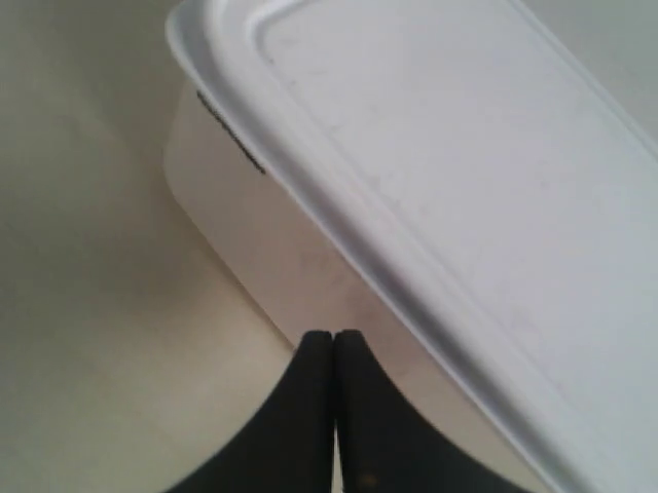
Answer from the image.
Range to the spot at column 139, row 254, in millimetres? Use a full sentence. The estimated depth of the spot at column 139, row 254 from the camera is 160 millimetres.
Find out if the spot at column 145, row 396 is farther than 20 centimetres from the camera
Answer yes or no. No
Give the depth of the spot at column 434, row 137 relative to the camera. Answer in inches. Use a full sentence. The range from the camera to the spot at column 434, row 137 is 5.7 inches.
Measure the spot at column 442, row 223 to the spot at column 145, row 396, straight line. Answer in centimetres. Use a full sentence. The spot at column 145, row 396 lies at a distance from the spot at column 442, row 223 of about 9.4 centimetres.
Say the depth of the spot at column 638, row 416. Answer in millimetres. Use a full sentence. The range from the camera to the spot at column 638, row 416 is 133 millimetres.
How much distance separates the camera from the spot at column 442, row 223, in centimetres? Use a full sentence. The spot at column 442, row 223 is at a depth of 13.0 centimetres.
